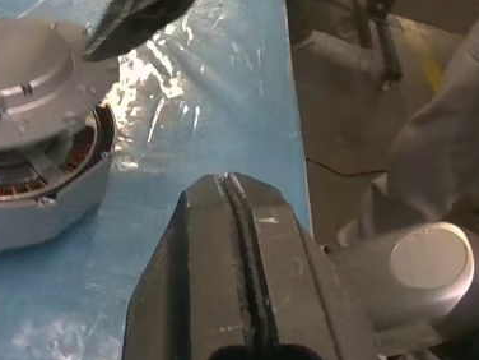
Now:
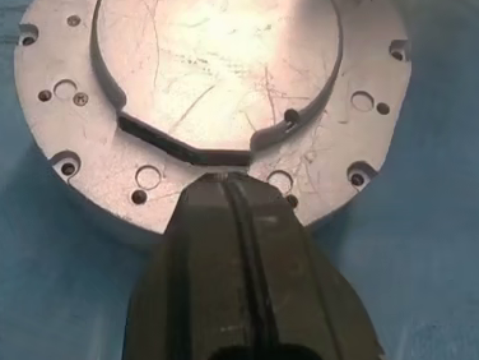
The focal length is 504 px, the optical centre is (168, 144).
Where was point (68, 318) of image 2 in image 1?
out of view
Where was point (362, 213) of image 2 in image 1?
[98, 233]
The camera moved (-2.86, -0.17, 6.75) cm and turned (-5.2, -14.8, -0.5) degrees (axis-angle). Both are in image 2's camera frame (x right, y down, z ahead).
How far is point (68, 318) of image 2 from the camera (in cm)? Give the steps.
Same point in image 1: out of view, so can't triangulate
Estimated depth ≈ 11.5 cm
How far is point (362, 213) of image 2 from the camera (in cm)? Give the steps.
Same point in image 1: (98, 233)
Lens distortion: small
Without the rotation = (98, 233) rotated by (5.2, 14.8, 0.5) degrees = (229, 186)
Shift in x = 229 − 362 = -133 px
Pixels from centre = 229 − 168 = 61 px
Depth = (focal length × move right − pixels from centre × move ahead) ÷ shift = (504 × (-2.86) − 61 × 6.75) ÷ (-133) = (-1441.44 − 411.75) ÷ (-133) = -1853.19 ÷ (-133) = 13.9 cm
